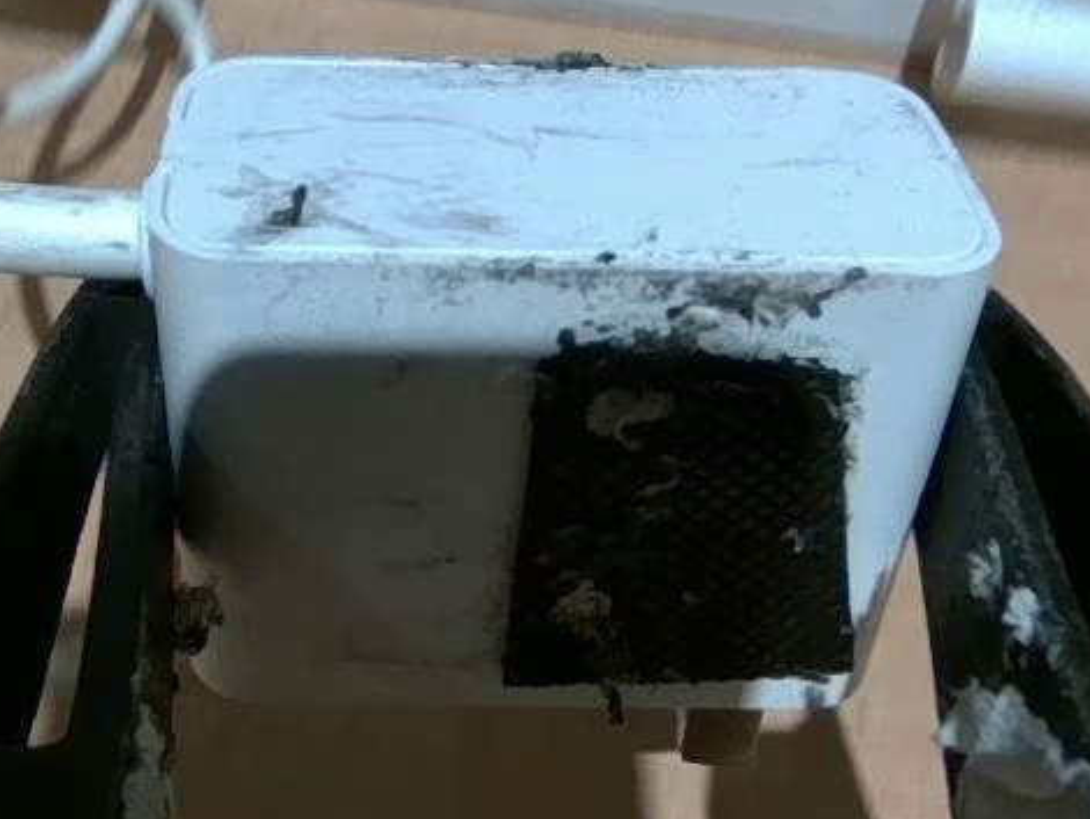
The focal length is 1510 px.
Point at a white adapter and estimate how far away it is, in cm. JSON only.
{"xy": [567, 293], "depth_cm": 9.9}
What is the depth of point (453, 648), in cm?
11.8
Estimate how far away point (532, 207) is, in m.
0.102
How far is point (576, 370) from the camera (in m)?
0.103
